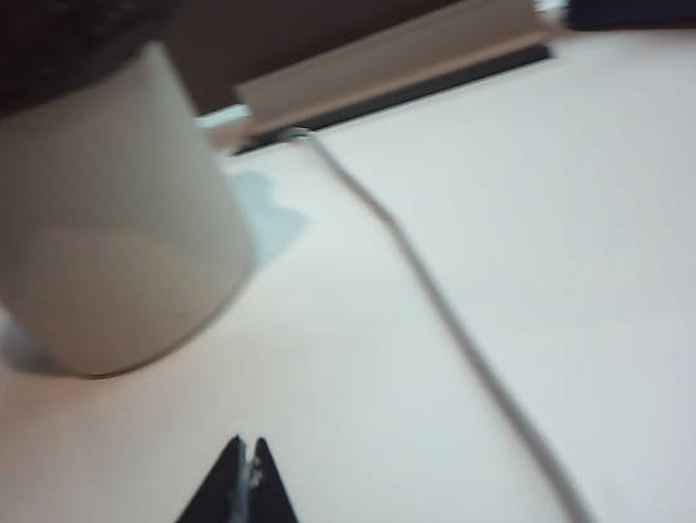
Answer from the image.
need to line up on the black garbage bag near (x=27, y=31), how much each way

13.5 centimeters to the left, 0.7 centimeters up

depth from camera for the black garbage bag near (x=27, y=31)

roughly 29.7 centimeters

